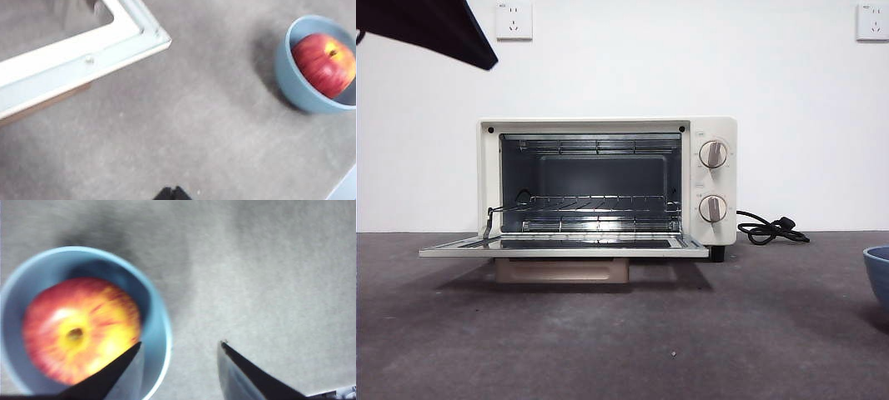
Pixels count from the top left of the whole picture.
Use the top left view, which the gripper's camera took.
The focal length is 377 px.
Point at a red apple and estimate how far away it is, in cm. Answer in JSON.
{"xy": [323, 62], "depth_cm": 41.5}
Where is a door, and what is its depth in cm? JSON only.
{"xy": [9, 48], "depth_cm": 34.6}
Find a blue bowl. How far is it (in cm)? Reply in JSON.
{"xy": [290, 77], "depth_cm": 41.3}
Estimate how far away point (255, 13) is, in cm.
49.8
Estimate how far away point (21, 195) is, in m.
0.295
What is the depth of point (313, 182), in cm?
41.1
